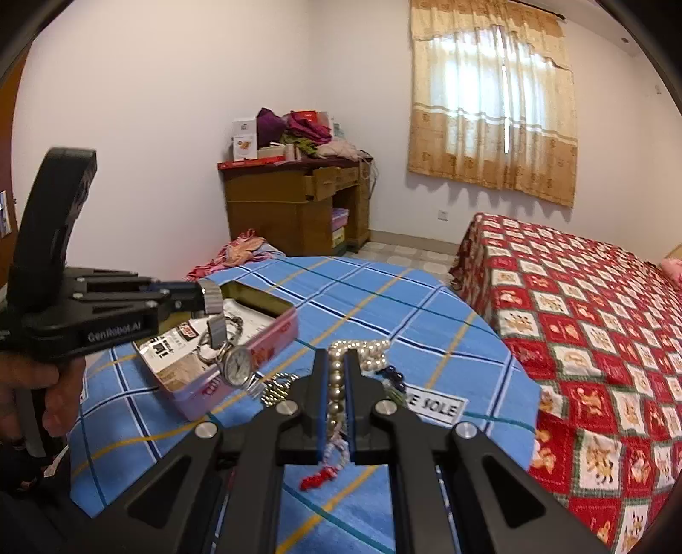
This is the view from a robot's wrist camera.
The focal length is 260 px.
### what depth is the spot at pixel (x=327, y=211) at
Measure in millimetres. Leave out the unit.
1505

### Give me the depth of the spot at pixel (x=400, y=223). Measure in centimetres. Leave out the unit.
227

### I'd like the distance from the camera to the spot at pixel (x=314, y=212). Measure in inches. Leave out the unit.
55

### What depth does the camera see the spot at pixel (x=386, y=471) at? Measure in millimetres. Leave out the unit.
180

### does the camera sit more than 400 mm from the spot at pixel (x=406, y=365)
no

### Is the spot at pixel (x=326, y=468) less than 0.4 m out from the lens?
yes

